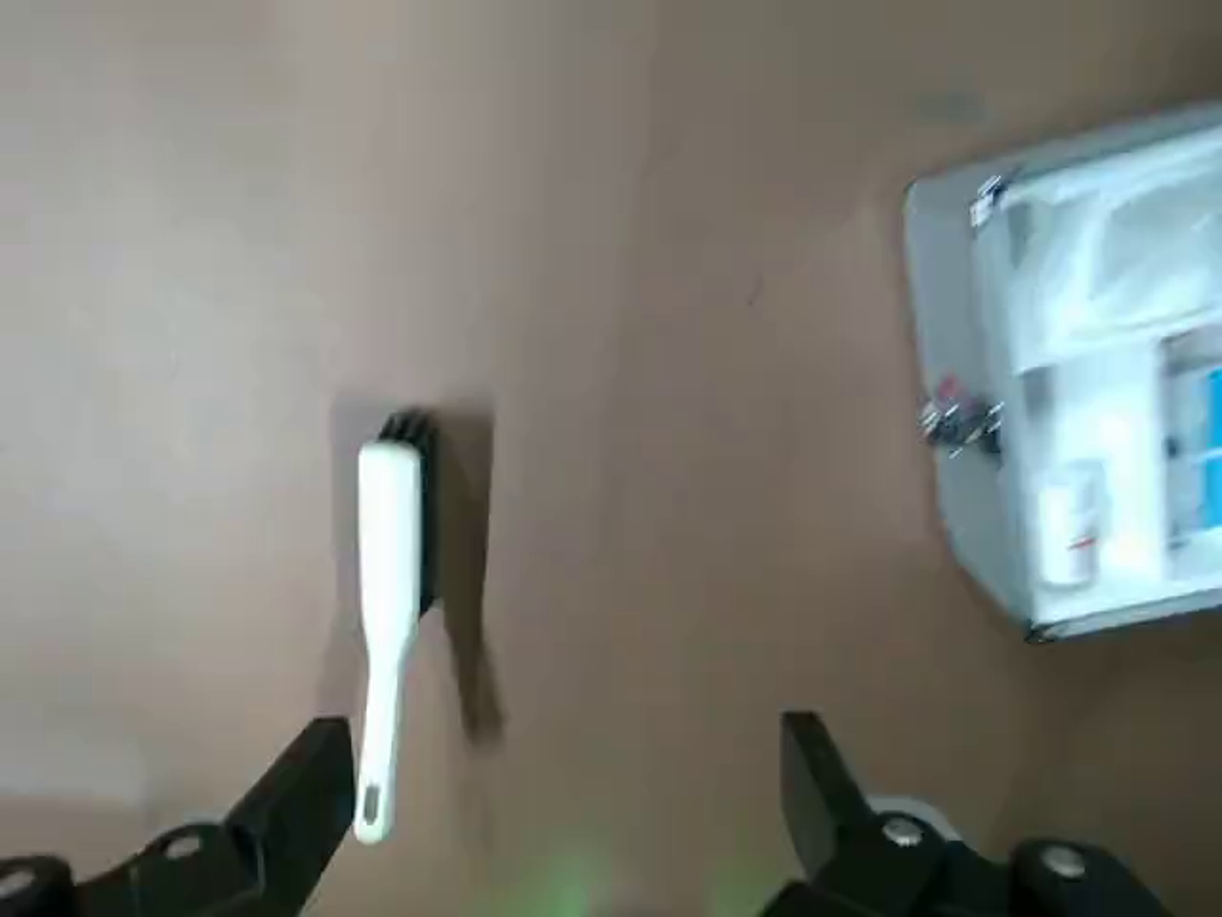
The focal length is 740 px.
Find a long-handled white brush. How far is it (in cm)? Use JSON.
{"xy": [396, 463], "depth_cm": 45.5}
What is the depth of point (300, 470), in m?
0.515
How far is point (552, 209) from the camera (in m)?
0.453
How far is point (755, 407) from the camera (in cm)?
48.8
